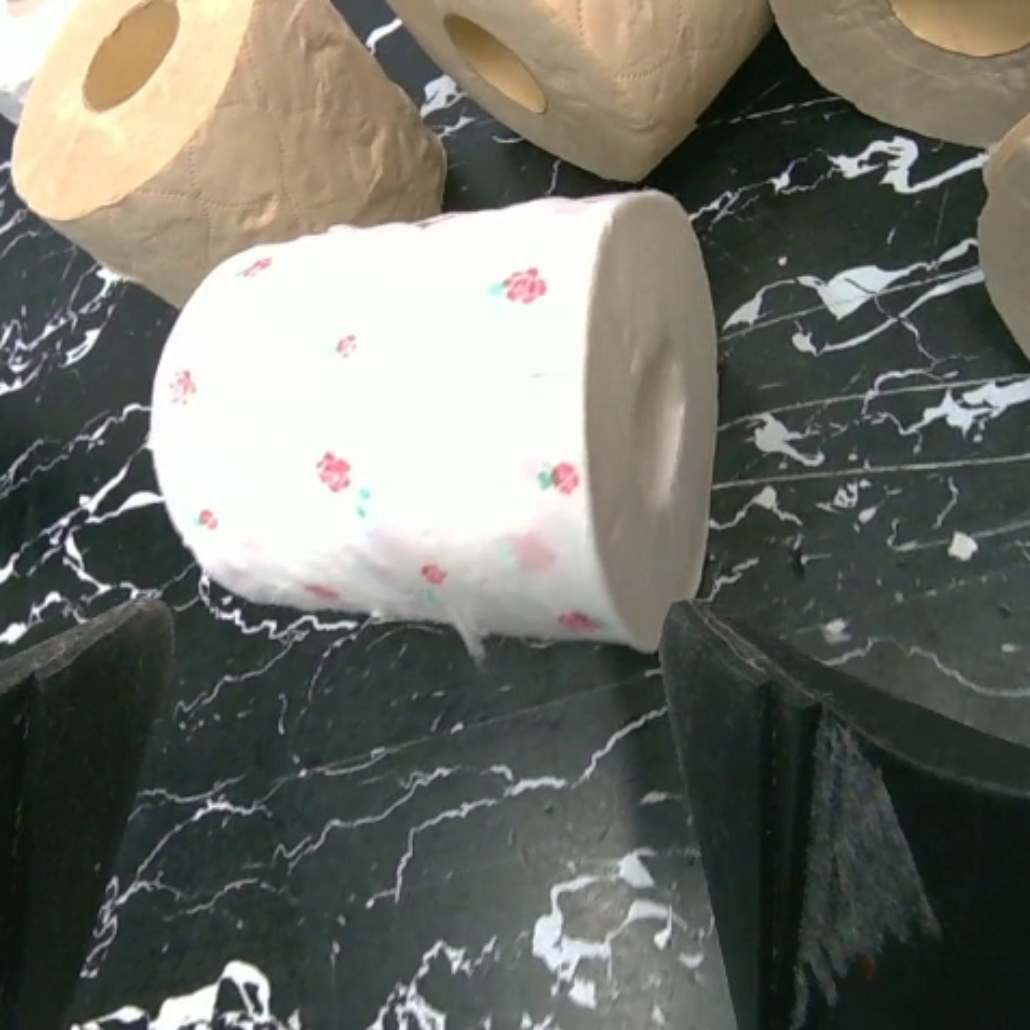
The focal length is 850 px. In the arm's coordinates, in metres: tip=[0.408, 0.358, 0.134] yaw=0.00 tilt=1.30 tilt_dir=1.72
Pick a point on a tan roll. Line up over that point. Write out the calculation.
Tan roll: pixel (197, 128)
Where the gripper would land: (603, 706)
Gap right in the picture ~ -0.071 m
Gap up in the picture ~ 0.148 m
Picture right, in the arm's axes = (cos(yaw), sin(yaw)) = (cos(0.00), sin(0.00)) = (1.000, 0.000)
Picture up, in the arm's axes = (-sin(yaw), cos(yaw)) = (0.000, 1.000)
Move = gap right * picture right + gap up * picture up = -0.071 * (1.000, 0.000) + 0.148 * (0.000, 1.000) = (-0.071, 0.148) m
Goal = tip + move = (0.408, 0.358) + (-0.071, 0.148) = (0.337, 0.506) m
Distance to move = sqrt((-0.071)**2 + 0.148**2) = 0.164 m
Lined up before moving (within 0.02 m)? 0.164 >= 0.02, so no
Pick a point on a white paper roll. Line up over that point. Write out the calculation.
White paper roll: pixel (443, 419)
Where the gripper would land: (603, 706)
Gap right in the picture ~ 0.001 m
Gap up in the picture ~ 0.042 m
Picture right, in the arm's axes = (cos(yaw), sin(yaw)) = (cos(0.00), sin(0.00)) = (1.000, 0.000)
Picture up, in the arm's axes = (-sin(yaw), cos(yaw)) = (0.000, 1.000)
Move = gap right * picture right + gap up * picture up = 0.001 * (1.000, 0.000) + 0.042 * (0.000, 1.000) = (0.001, 0.042) m
Goal = tip + move = (0.408, 0.358) + (0.001, 0.042) = (0.409, 0.400) m
Distance to move = sqrt(0.001**2 + 0.042**2) = 0.042 m
Lined up before moving (within 0.02 m)? 0.042 >= 0.02, so no
